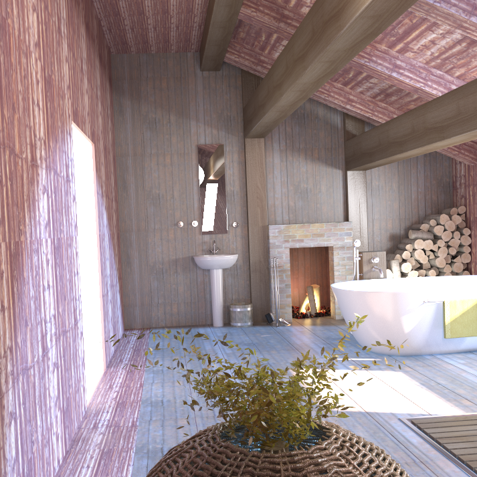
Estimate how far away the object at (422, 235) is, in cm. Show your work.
Opposite edges: (408, 233), (433, 236)
Real size ≈ 33.9 cm
Size in the image = √((433 - 408)² + (236 - 233)²) = 25 px
Focal length ≈ 590 px
Depth = focal length · real size / size in the image = 590 · 33.9 / 25 = 800.0 cm
